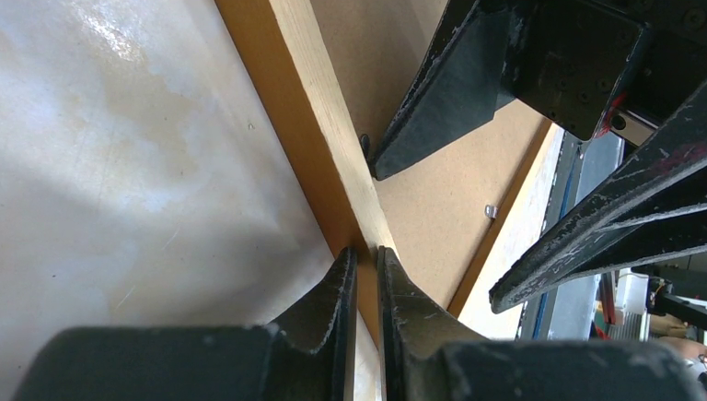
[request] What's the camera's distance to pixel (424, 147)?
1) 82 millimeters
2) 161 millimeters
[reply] 2)
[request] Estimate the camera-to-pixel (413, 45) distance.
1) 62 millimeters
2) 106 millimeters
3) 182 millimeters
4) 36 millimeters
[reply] 3)
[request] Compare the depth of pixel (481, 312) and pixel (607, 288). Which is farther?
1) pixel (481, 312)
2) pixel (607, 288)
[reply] 2)
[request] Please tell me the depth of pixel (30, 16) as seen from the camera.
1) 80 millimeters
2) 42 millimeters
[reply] 1)
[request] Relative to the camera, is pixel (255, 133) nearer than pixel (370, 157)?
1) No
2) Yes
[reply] 2)
